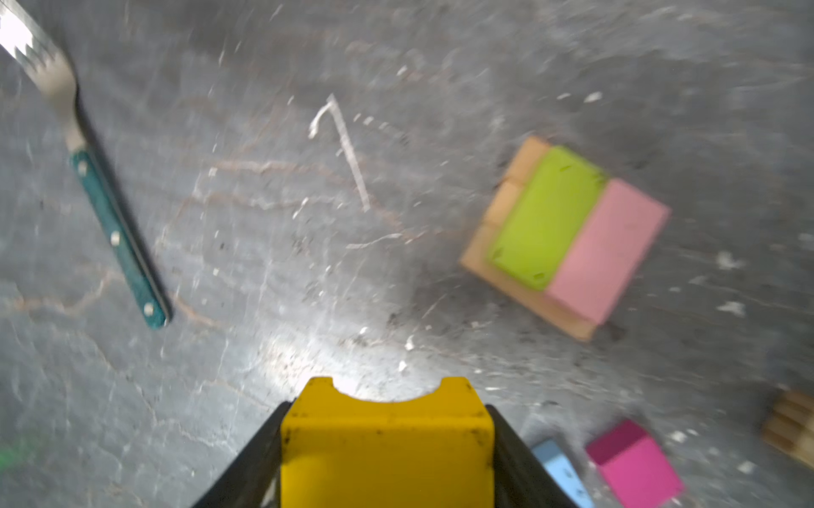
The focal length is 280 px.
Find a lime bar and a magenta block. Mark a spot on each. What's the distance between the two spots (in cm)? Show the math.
Lime bar: pixel (546, 215), depth ~ 13.5 cm
Magenta block: pixel (634, 466), depth ~ 14.5 cm
Offset across the image ~ 13.0 cm
Depth offset = 14.5 - 13.5 = 1.0 cm
Total distance = sqrt(offset across the image**2 + depth offset**2) = sqrt(13.0**2 + 1.0**2) = 13.0 cm
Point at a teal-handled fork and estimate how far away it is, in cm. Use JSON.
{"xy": [117, 237], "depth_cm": 17.4}
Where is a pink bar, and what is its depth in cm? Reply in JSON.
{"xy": [607, 251], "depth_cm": 13.3}
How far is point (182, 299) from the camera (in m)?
0.180
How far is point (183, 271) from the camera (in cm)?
18.0
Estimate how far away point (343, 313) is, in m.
0.172
